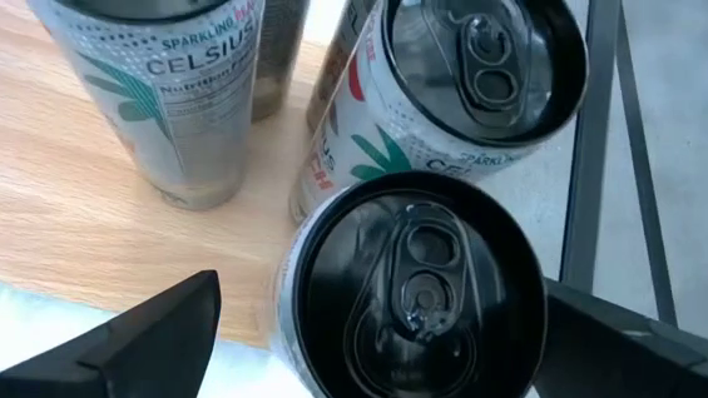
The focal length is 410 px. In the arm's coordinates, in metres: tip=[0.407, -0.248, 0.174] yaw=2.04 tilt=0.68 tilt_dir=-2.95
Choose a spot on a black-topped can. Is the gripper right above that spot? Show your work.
Black-topped can: at (409, 314)
Spot straight below the gripper: (357, 291)
Error right in the picture ≈ 0.003 m
Error up in the picture ≈ -0.007 m
Picture right, in the arm's axes = (cos(yaw), sin(yaw)) = (cos(2.04), sin(2.04)) = (-0.452, 0.892)
Picture up, in the arm's axes = (-sin(yaw), cos(yaw)) = (-0.892, -0.452)
Move = error right × picture right + error up × picture up = 0.003 × (-0.452, 0.892) + (-0.007) × (-0.892, -0.452) = (0.005, 0.006) m
Goal = tip + move = (0.407, -0.248) + (0.005, 0.006) = (0.412, -0.242) m
Distance to move = √(0.005² + 0.006²) = 0.008 m
Lined up (within 0.02 m)? 0.008 < 0.02, so yes
